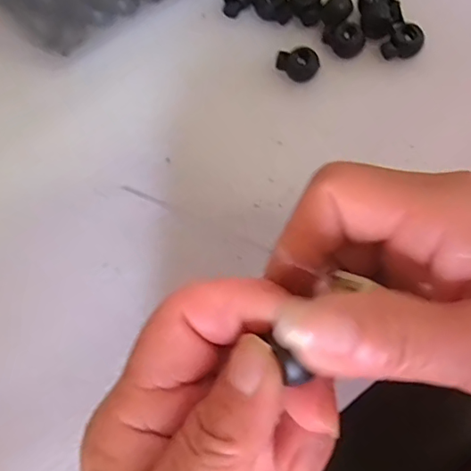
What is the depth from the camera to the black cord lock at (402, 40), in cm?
29.0
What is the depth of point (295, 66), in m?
0.28
